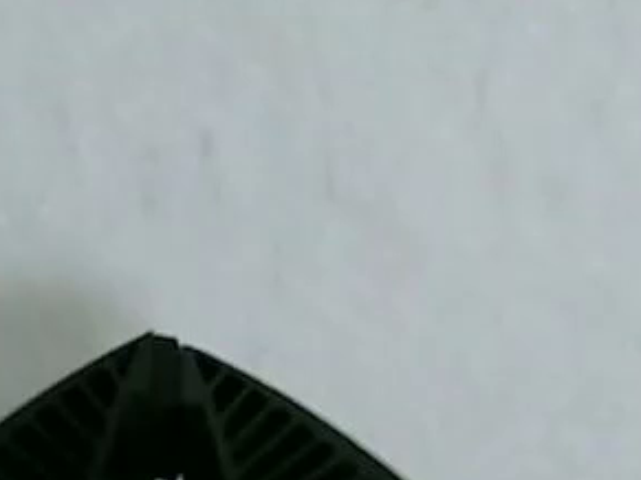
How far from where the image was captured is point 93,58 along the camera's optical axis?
0.16 meters

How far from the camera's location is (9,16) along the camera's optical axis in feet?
0.51

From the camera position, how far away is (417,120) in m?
0.16

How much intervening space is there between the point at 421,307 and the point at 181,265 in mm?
39

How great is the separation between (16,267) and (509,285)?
3.09 inches

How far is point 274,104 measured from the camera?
0.16 metres

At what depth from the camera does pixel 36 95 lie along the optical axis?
0.15m

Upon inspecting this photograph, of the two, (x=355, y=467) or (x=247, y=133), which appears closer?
(x=355, y=467)

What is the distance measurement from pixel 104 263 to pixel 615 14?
0.09 m

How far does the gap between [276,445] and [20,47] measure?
8.2cm

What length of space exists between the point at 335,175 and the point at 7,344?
58 mm

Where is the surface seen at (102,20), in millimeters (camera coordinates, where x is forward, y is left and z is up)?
(156, 35, 35)

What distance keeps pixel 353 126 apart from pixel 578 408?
0.186 feet

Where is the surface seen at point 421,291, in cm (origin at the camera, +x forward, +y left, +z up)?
(16.1, -1.6, -0.8)

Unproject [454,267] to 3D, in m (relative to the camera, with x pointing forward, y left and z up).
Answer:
(0.163, -0.021, -0.004)

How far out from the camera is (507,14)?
0.17m

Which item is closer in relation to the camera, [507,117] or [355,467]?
[355,467]

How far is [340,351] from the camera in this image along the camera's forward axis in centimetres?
16.0

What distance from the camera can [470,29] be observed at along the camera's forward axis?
0.542 feet

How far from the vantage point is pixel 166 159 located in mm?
157
